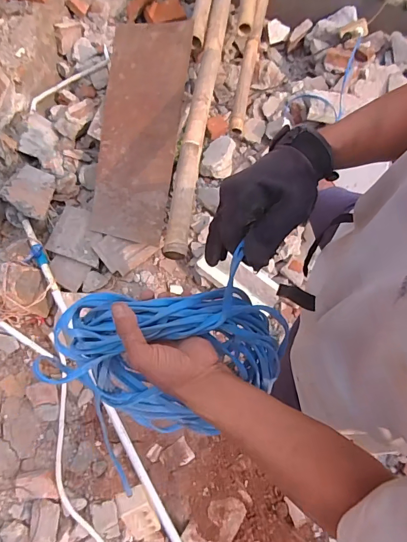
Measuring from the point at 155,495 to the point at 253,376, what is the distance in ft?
2.873

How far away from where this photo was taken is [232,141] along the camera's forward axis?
1453mm

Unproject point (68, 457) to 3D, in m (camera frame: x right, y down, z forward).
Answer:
(-0.442, 0.612, 1.214)

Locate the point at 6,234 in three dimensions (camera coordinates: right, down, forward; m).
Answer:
(-0.764, -0.141, 1.431)

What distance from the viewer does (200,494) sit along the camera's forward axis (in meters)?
1.164

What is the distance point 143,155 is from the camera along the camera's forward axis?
1363mm

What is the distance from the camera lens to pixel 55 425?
1253 mm

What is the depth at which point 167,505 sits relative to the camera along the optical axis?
114.4cm

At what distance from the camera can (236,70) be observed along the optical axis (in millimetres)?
1565

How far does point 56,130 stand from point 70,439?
1138mm

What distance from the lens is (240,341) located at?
0.476 meters

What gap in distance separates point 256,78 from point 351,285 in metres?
1.445

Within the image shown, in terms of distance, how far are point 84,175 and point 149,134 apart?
331 millimetres

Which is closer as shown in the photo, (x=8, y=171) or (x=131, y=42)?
(x=131, y=42)

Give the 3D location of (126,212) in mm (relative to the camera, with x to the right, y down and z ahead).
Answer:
(-286, -217, 1380)

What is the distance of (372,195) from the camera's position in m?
0.403

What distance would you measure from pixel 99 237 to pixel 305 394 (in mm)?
1050

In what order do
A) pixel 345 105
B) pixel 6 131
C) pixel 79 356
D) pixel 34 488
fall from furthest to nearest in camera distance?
pixel 345 105 → pixel 6 131 → pixel 34 488 → pixel 79 356

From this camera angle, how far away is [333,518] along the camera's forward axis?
334 millimetres

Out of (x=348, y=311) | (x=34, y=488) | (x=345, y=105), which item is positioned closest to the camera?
(x=348, y=311)

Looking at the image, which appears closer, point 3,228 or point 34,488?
point 34,488

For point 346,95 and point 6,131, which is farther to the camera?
point 346,95

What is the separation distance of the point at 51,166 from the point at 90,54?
1.587 feet
